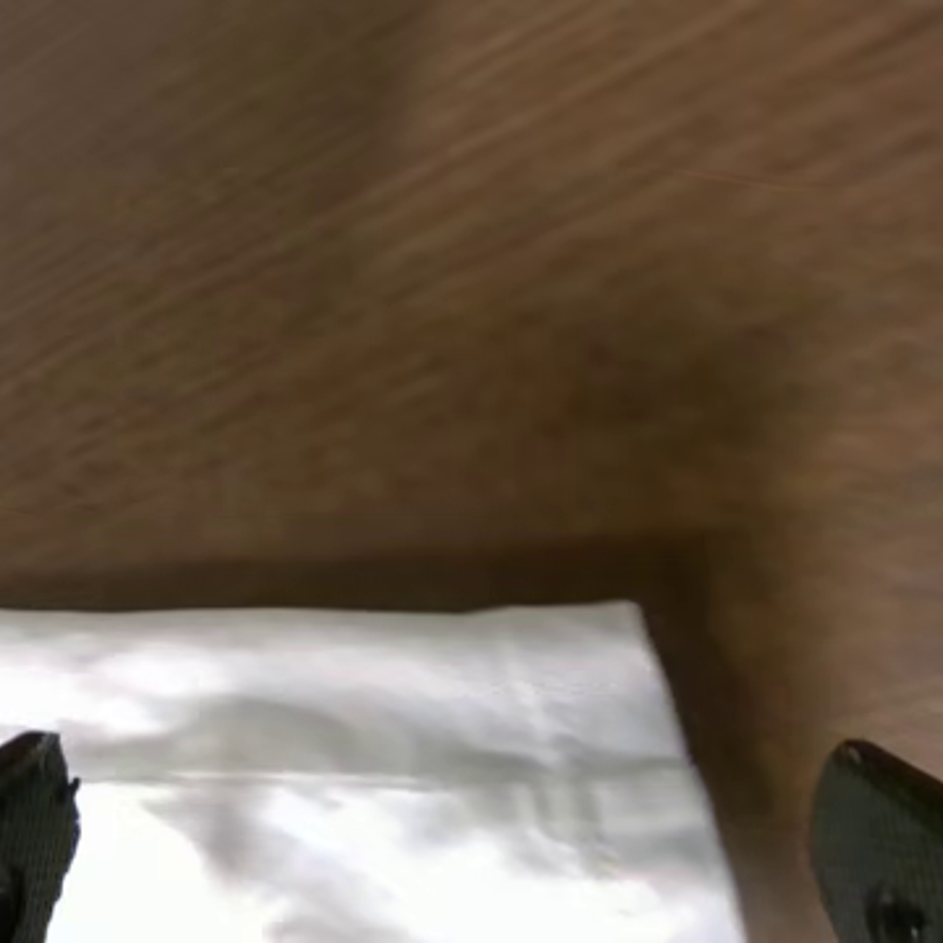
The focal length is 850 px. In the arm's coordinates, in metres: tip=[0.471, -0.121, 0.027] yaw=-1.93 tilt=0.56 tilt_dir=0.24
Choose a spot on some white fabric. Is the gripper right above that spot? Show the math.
White fabric: pixel (378, 776)
Going straight down, the gripper lands at: (518, 706)
Offset right in the image ≈ -0.024 m
Offset up in the image ≈ -0.013 m
Image right, in the arm's axes = (cos(yaw), sin(yaw)) = (cos(-1.93), sin(-1.93)) = (-0.352, -0.936)
Image up, in the arm's axes = (-sin(yaw), cos(yaw)) = (0.936, -0.352)
Move = offset right * image right + offset up * image up = -0.024 * (-0.352, -0.936) + (-0.013) * (0.936, -0.352) = (-0.004, 0.027) m
Goal = tip + move = (0.471, -0.121) + (-0.004, 0.027) = (0.467, -0.094) m
Distance to move = sqrt((-0.004)^2 + 0.027^2) = 0.027 m
Lined up (within 0.02 m)? 0.027 >= 0.02, so no
